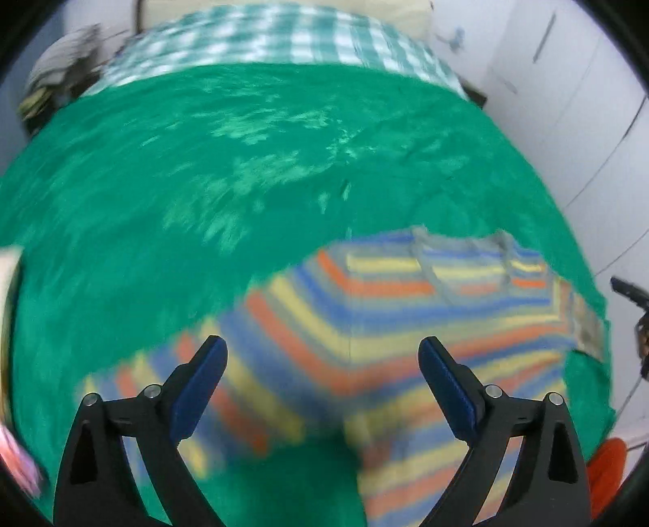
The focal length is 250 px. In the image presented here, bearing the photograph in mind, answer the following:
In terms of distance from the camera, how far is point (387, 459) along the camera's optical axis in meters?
0.168

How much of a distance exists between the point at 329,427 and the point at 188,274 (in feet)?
0.627

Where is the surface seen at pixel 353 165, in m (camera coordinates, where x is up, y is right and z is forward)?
(0.148, 0.046, 0.333)

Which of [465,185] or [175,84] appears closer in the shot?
[465,185]

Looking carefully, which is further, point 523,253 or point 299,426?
point 523,253

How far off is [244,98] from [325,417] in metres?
0.547

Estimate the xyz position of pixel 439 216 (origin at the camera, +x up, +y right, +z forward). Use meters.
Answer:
(0.074, 0.161, 0.314)

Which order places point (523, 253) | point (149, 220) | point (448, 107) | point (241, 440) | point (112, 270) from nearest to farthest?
point (241, 440) < point (112, 270) < point (149, 220) < point (523, 253) < point (448, 107)

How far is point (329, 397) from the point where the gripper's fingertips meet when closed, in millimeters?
92

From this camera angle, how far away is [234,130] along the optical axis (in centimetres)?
34.0

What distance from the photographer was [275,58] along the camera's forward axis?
0.616 meters

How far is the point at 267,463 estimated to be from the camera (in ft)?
0.506

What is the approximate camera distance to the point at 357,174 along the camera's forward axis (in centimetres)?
32.4

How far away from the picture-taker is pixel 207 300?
0.213 metres

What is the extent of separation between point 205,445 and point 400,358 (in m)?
0.190

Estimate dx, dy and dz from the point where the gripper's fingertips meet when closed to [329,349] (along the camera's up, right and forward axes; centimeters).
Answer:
(-3.3, 0.7, 7.7)

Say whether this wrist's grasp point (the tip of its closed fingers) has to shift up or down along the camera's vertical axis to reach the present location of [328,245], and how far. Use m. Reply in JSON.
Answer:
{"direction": "up", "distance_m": 0.060}

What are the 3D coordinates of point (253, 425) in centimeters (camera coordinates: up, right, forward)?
(-12.5, -5.5, 16.8)

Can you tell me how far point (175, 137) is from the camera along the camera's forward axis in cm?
32.0

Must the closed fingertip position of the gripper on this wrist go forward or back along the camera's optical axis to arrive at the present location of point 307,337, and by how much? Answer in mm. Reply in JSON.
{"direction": "forward", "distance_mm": 78}

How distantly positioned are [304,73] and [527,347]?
77.4 centimetres

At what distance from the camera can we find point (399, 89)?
22.57 inches

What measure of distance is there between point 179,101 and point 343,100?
0.363m

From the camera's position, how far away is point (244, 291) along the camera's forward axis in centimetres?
22.3

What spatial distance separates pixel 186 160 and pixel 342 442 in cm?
38.2

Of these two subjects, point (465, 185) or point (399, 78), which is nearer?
point (465, 185)

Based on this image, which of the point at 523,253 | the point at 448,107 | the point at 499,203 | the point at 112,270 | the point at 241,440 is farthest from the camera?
the point at 448,107
